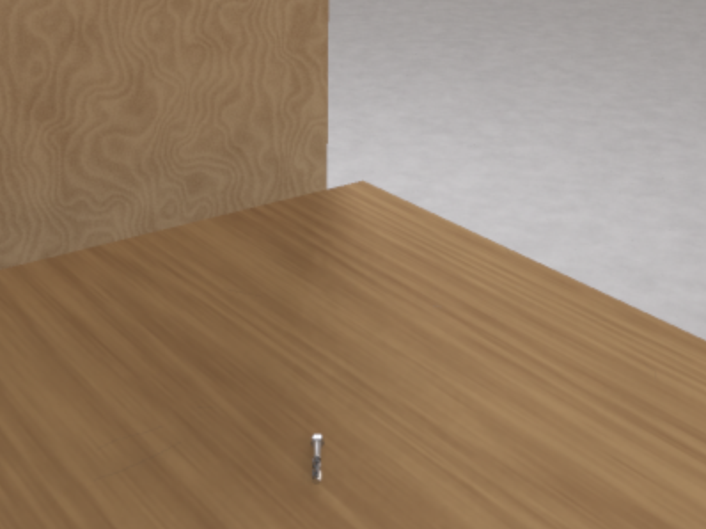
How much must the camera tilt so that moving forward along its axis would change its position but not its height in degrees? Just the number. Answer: 24
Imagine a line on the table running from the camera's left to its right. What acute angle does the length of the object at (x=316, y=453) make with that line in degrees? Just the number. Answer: 89
